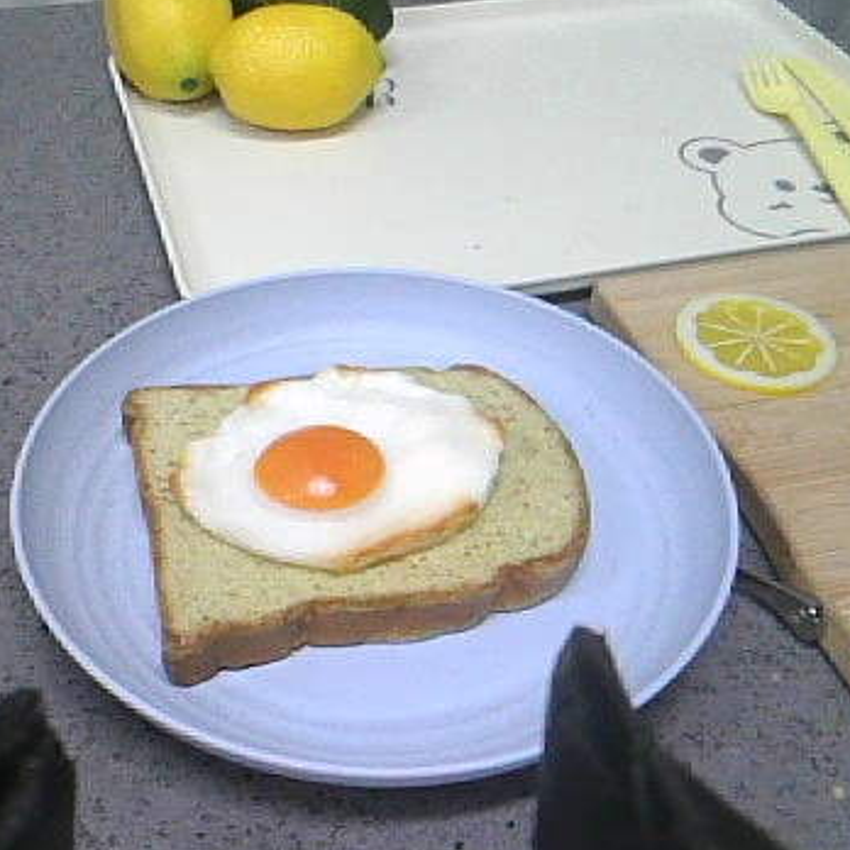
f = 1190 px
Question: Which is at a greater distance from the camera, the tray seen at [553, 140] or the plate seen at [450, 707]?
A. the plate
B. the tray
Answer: B

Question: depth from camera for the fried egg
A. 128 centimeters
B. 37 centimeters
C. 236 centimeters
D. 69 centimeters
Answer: B

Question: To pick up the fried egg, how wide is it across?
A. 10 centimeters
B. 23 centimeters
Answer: A

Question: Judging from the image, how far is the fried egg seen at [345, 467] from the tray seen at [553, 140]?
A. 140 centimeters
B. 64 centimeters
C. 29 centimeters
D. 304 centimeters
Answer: C

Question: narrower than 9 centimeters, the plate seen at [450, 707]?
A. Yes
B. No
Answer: B

